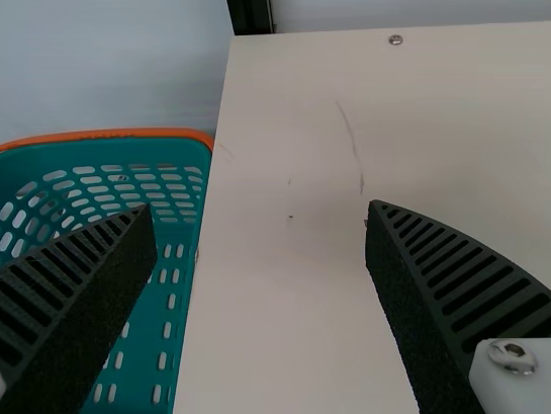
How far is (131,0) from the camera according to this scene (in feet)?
1.45

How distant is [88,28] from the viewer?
475 millimetres

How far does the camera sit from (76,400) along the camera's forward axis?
89 millimetres

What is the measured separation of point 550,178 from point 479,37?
0.16 meters

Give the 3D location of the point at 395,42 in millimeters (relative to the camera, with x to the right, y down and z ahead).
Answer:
(120, -164, 387)

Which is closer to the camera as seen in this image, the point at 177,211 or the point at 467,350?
the point at 467,350

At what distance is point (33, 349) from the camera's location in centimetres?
7.5

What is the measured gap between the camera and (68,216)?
1.680 ft

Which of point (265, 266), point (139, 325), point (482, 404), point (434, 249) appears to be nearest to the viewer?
point (482, 404)

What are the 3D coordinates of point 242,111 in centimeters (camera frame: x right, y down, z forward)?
(-3.0, -8.7, 36.3)

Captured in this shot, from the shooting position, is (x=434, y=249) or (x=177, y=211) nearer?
(x=434, y=249)

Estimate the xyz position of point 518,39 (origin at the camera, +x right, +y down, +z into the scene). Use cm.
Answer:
(23.5, -16.1, 37.2)

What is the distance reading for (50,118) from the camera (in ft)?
2.03

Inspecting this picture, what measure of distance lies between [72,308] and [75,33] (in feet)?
1.64

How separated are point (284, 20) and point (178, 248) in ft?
1.06

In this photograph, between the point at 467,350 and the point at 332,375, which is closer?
the point at 467,350

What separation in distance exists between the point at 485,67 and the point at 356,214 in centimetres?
19.9

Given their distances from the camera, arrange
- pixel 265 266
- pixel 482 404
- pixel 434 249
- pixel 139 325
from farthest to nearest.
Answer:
1. pixel 139 325
2. pixel 265 266
3. pixel 434 249
4. pixel 482 404

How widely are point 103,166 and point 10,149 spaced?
0.314 ft

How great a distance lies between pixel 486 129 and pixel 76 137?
0.42m

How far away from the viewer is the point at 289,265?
0.29 m

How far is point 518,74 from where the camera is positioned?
352 millimetres

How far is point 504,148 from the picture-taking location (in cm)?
31.7
